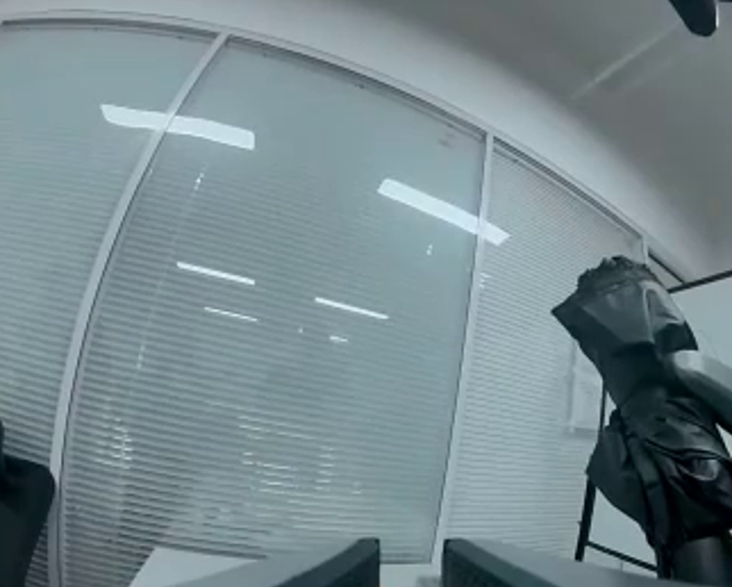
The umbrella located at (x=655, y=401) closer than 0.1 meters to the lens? No
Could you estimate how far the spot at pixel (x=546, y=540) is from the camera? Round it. I'd estimate 0.96 meters.
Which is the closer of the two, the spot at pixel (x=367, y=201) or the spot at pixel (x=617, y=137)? The spot at pixel (x=367, y=201) is the nearer one.
